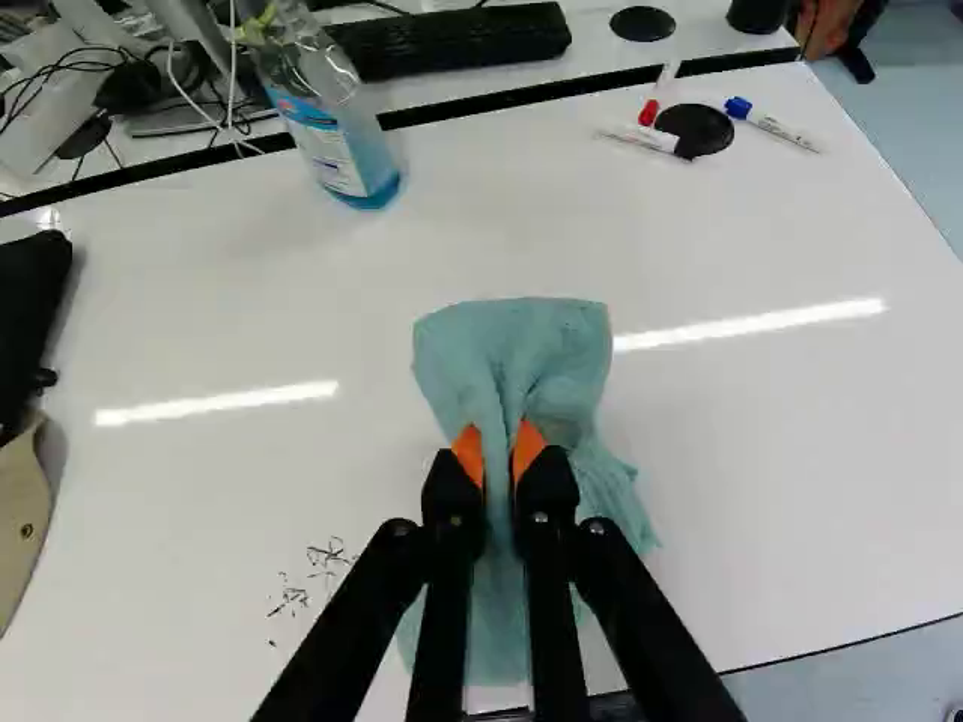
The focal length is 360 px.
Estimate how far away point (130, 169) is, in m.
0.46
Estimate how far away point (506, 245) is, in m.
0.37
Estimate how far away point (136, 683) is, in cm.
25.5
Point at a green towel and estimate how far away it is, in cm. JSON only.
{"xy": [497, 361], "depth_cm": 15.5}
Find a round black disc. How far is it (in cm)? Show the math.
Position in the image: (640, 23)
Edges: (610, 24), (674, 24)
Size in pixels = 674 - 610 = 64 px
True size ≈ 8.9 cm
Depth = focal length · true size / size in pixels = 360 · 8.9 / 64 = 50.1 cm
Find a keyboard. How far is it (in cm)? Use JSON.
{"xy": [385, 48], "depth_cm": 46.6}
